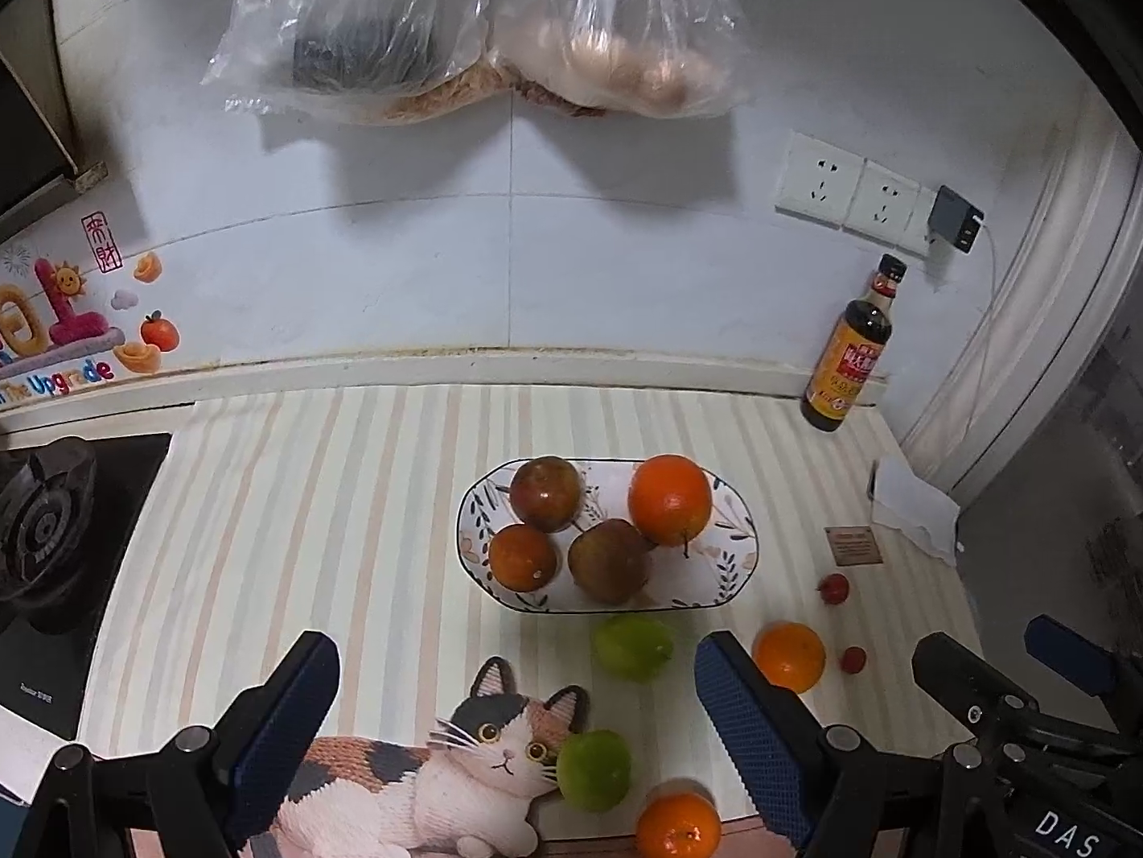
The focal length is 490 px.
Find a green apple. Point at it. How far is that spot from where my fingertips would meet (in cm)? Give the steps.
Where the fingertips would meet: at (513, 626), depth ~ 13.1 cm
Green apple: at (633, 646), depth ~ 34.5 cm
Ahead = object depth - fingertip depth = 34.5 - 13.1 = 21.4 cm
Right of the fingertips ~ 8.8 cm
Down from the fingertips ~ 7.5 cm
Total distance = sqrt(ahead**2 + right**2 + down**2) = sqrt(21.4**2 + 8.8**2 + 7.5**2) = 24.3 cm
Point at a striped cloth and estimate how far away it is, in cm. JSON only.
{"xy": [293, 512], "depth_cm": 46.2}
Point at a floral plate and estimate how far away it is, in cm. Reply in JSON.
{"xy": [709, 574], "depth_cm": 42.0}
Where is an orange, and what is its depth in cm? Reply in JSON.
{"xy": [678, 831], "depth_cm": 26.4}
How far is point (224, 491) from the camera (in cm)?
47.5
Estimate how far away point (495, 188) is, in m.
0.39
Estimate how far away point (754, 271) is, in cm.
44.7
